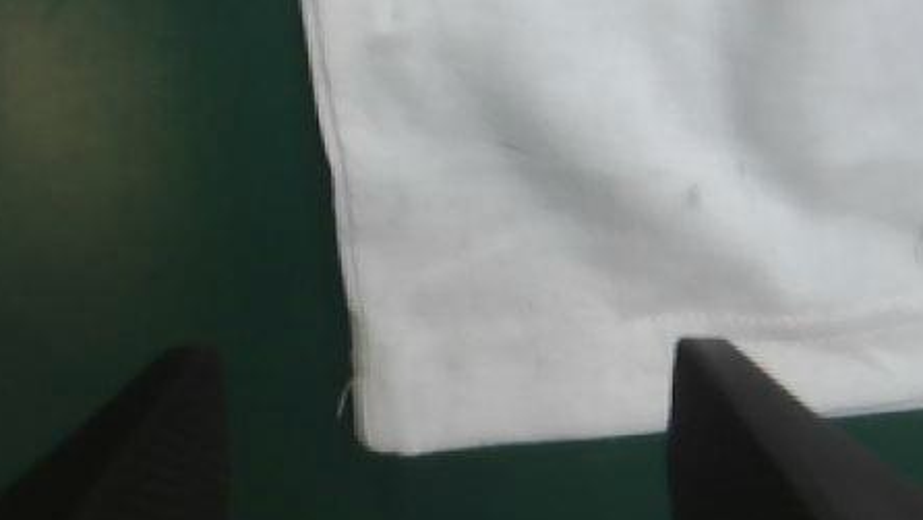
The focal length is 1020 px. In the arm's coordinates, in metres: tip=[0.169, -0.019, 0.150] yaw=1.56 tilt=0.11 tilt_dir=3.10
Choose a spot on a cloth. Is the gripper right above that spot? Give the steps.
Cloth: at (708, 5)
Spot straight below the gripper: (445, 214)
Offset right in the picture ≈ 0.048 m
Offset up in the picture ≈ 0.038 m
Picture right, in the arm's axes = (cos(yaw), sin(yaw)) = (cos(1.56), sin(1.56)) = (0.011, 1.000)
Picture up, in the arm's axes = (-sin(yaw), cos(yaw)) = (-1.000, 0.011)
Move = offset right × picture right + offset up × picture up = 0.048 × (0.011, 1.000) + 0.038 × (-1.000, 0.011) = (-0.037, 0.048) m
Target = tip + move = (0.169, -0.019) + (-0.037, 0.048) = (0.132, 0.029) m
Distance to move = √((-0.037)² + 0.048²) = 0.061 m
Lined up (within 0.02 m)? 0.061 ≥ 0.02, so no
